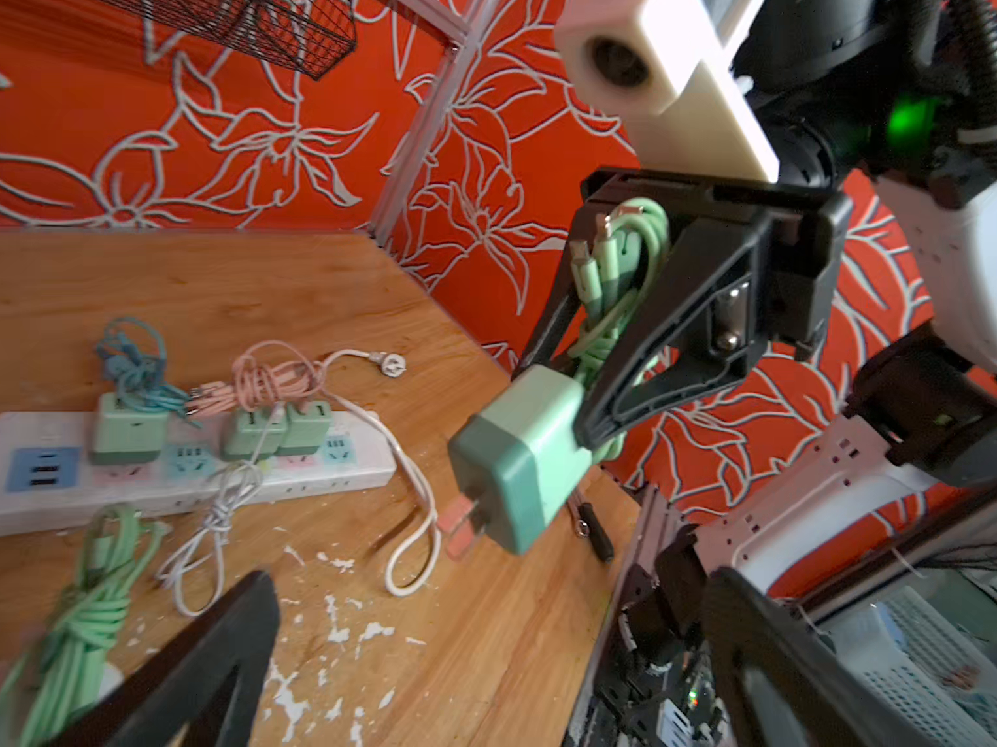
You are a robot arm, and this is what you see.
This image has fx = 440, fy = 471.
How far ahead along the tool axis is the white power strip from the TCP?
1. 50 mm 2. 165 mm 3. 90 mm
2. 165 mm
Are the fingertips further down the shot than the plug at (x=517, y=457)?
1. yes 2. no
1. yes
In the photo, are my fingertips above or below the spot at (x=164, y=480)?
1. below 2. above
1. below
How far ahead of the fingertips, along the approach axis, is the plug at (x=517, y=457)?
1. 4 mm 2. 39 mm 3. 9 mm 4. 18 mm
2. 39 mm
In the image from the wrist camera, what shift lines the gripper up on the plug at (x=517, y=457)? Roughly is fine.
right: 9 mm, up: 2 mm
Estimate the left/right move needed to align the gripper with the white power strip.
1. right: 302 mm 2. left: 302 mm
2. left: 302 mm
